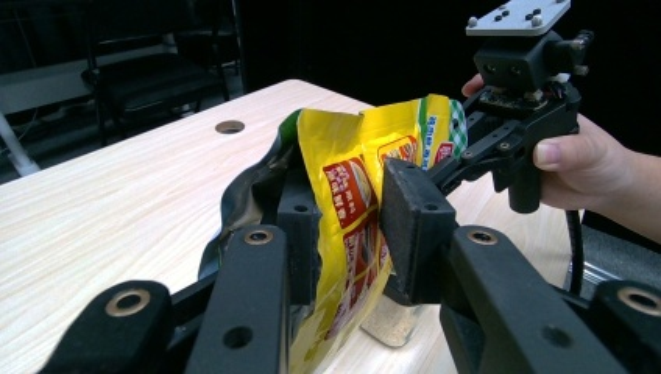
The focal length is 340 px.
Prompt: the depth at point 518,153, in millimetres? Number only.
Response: 243

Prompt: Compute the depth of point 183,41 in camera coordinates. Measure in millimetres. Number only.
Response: 1658

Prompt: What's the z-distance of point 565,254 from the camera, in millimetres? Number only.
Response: 392

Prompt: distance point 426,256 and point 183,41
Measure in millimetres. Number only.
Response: 1894

